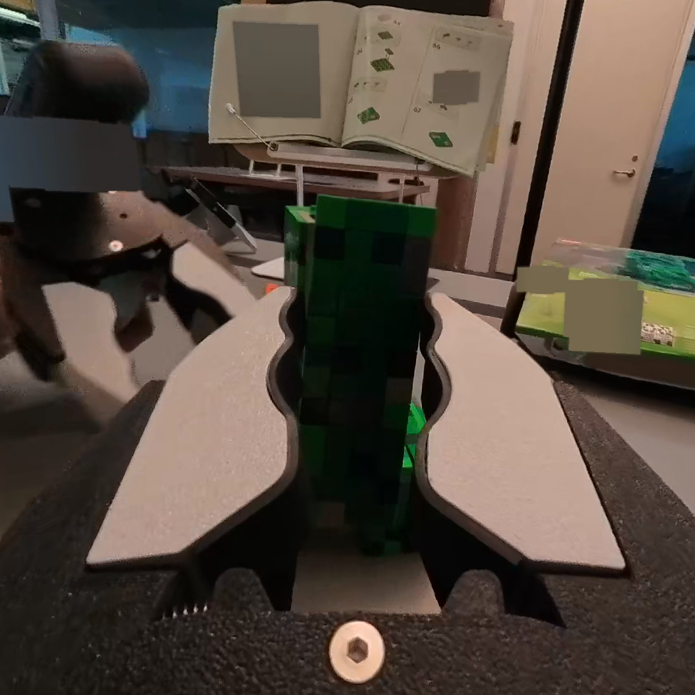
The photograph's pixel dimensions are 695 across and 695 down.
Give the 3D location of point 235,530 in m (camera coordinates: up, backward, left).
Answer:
(-0.026, -0.067, 0.015)

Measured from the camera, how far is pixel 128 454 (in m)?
0.08

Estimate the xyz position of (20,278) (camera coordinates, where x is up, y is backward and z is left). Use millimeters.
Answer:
(32, -218, 150)

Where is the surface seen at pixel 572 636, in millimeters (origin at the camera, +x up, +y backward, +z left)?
(-32, -52, -25)

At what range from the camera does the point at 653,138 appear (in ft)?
10.44

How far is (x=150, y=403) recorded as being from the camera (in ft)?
0.29

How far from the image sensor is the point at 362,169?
23.66 inches

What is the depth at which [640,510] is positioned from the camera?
68 millimetres

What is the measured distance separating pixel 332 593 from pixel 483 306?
451mm

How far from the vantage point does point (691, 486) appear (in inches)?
10.73

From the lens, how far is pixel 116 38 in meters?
4.81

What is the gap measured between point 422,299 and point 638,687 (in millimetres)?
92

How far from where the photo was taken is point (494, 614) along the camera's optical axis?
0.186 ft

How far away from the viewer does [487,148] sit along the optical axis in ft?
1.82
